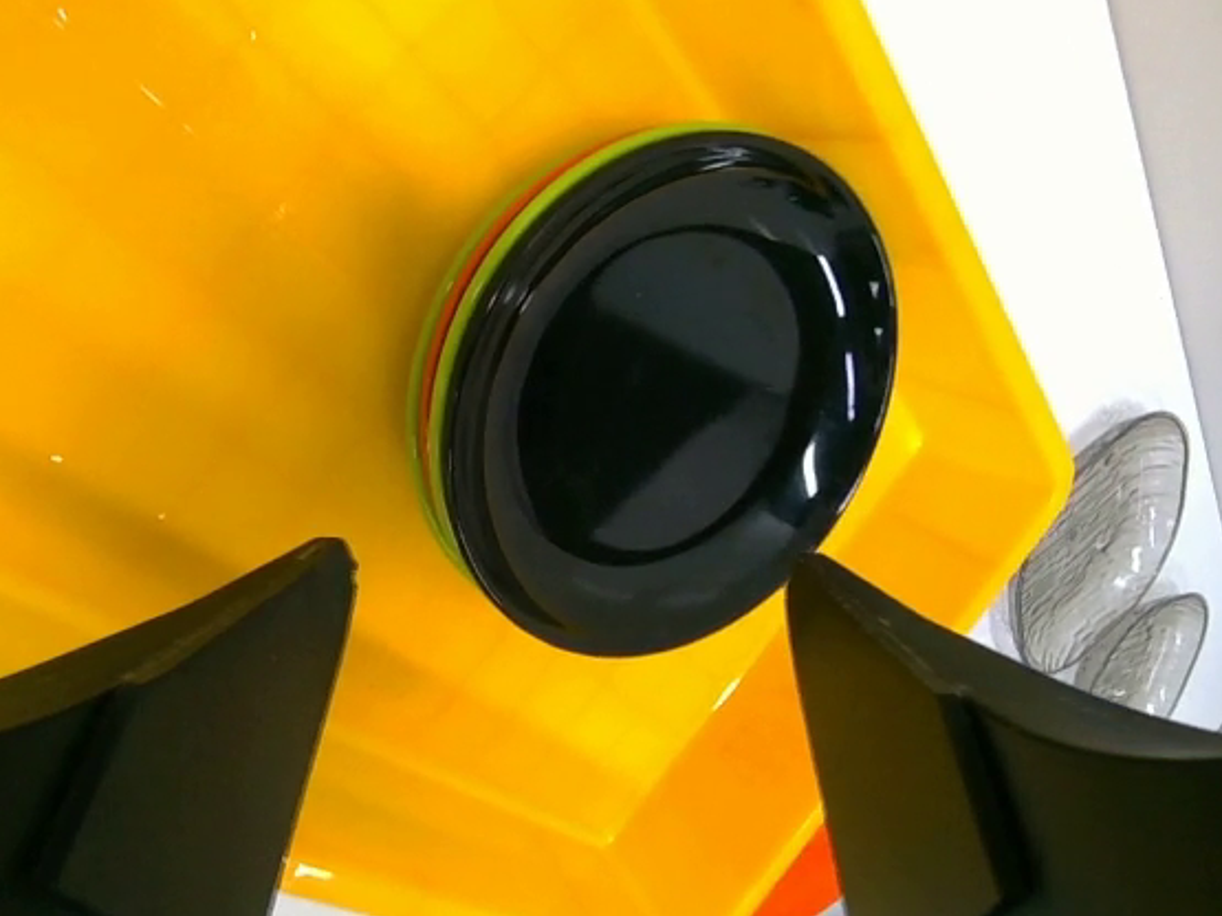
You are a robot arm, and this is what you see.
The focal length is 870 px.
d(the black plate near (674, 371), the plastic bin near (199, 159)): 12 cm.
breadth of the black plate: 14 cm.
